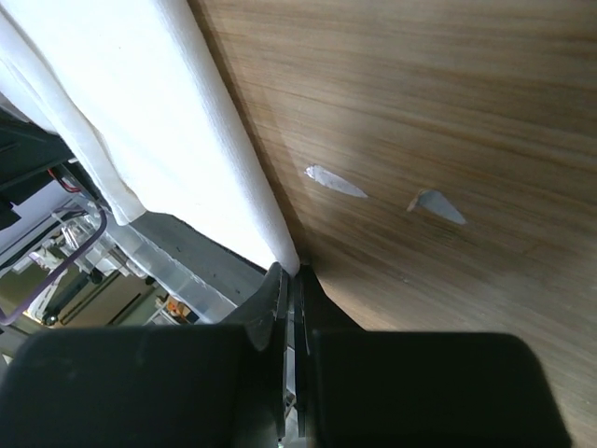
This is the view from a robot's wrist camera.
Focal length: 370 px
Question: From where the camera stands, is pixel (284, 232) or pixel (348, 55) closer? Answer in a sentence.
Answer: Of pixel (284, 232) and pixel (348, 55), the one in front from the camera's view is pixel (348, 55).

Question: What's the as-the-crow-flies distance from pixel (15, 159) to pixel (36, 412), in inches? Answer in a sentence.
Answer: Pixel (36, 412) lies at a distance from pixel (15, 159) of about 11.8 inches.

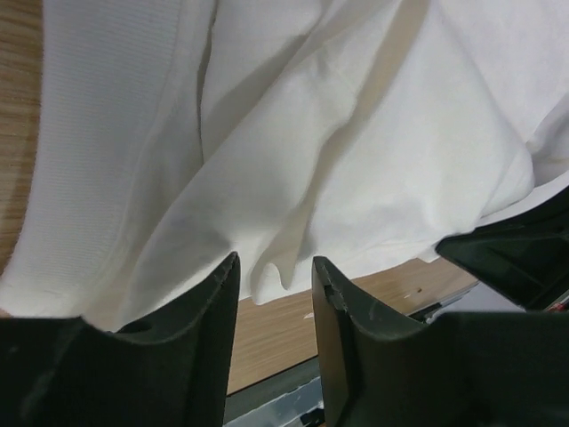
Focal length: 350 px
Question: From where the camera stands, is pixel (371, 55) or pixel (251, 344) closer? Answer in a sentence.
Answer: Of pixel (371, 55) and pixel (251, 344), the one in front from the camera's view is pixel (371, 55).

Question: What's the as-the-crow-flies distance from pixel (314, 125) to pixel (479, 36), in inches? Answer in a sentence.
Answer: Pixel (479, 36) lies at a distance from pixel (314, 125) of about 2.9 inches.

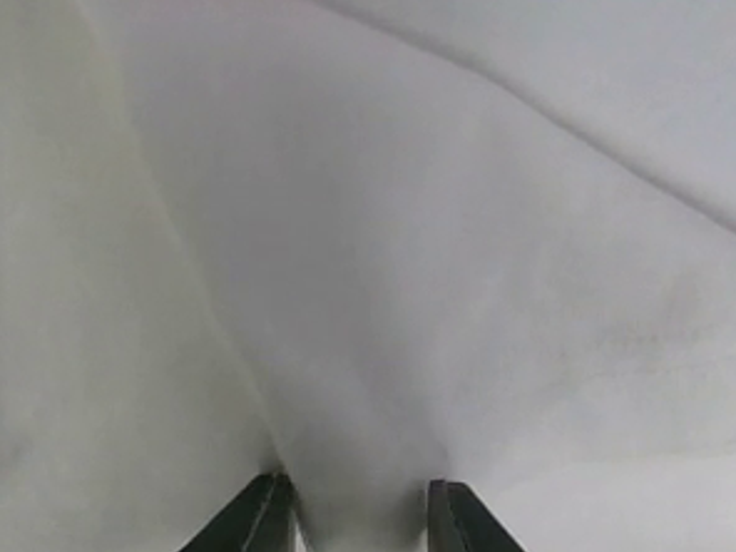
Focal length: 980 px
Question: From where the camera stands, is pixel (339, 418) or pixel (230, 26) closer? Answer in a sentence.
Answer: Of pixel (339, 418) and pixel (230, 26), the one in front from the camera's view is pixel (230, 26).

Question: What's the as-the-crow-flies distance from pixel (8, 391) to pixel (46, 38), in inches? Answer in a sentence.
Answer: Pixel (46, 38) lies at a distance from pixel (8, 391) of about 1.8 inches.

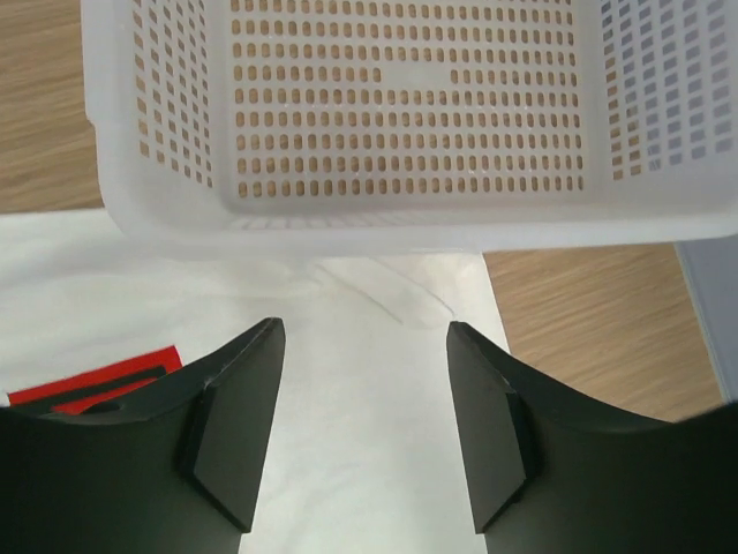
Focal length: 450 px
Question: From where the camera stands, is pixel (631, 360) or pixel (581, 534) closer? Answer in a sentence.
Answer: Of pixel (631, 360) and pixel (581, 534), the one in front from the camera's view is pixel (581, 534).

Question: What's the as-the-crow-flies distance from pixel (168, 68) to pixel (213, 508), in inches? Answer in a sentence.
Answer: Pixel (213, 508) lies at a distance from pixel (168, 68) of about 9.1 inches.

